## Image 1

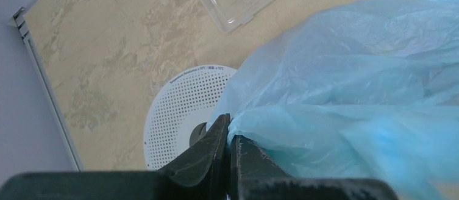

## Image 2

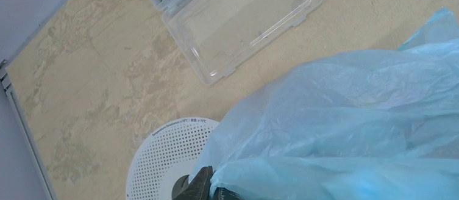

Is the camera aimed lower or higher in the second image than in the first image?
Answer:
higher
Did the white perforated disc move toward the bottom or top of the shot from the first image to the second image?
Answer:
bottom
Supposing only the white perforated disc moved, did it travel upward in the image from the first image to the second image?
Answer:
no
